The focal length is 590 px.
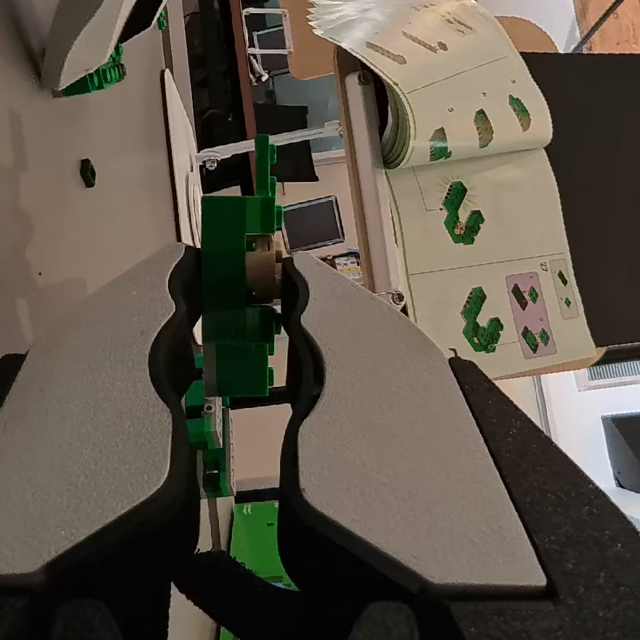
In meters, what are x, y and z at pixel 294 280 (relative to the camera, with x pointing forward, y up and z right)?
(0.114, 0.008, -0.006)

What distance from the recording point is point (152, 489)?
2.76 inches

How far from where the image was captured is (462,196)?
1.733ft

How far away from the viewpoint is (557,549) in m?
0.072

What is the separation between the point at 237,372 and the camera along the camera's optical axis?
5.26 inches

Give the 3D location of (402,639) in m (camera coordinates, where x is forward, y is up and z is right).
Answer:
(0.060, -0.031, 0.007)

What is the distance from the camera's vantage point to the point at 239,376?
0.134 metres

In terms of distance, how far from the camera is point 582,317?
22.34 inches

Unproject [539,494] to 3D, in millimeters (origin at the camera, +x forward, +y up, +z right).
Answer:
(77, -21, 26)

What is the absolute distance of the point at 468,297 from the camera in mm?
522

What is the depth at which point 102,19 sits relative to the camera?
6.34 inches

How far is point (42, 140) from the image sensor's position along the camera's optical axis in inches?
6.83
